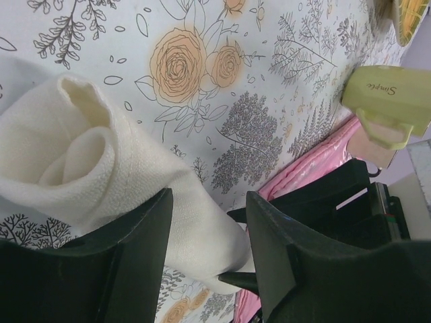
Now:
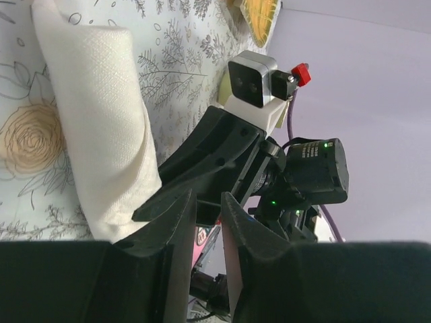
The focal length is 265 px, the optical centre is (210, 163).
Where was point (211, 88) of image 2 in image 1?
[337, 83]
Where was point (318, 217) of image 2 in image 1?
out of view
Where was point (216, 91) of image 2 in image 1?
[341, 89]
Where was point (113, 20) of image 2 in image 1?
out of view
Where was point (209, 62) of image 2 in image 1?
[342, 51]
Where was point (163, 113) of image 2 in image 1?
[289, 92]
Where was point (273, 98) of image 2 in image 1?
out of view
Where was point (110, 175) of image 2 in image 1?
moved
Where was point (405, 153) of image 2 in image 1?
out of view
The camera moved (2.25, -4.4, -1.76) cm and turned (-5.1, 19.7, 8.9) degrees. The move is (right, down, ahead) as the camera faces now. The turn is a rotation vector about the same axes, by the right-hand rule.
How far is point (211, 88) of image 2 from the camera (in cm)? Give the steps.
Match in image 1: (337, 83)
Lens distortion: small
With the camera's turn undone = (337, 83) rotated by (5.1, -19.7, -8.9) degrees = (226, 54)
Parallax in y = 54 − 88 = -34 px
Pixels from centre = 54 − 163 = -109 px
Depth = (focal length × move down − pixels from centre × move ahead) / parallax = (265 × (-4.4) − (-109) × (-1.76)) / (-34) = (-1166 − 191.84) / (-34) = -1357.84 / (-34) = 39.9 cm
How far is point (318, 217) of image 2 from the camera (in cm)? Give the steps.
Match in image 1: out of view, so can't triangulate
Estimated depth ≈ 36.2 cm
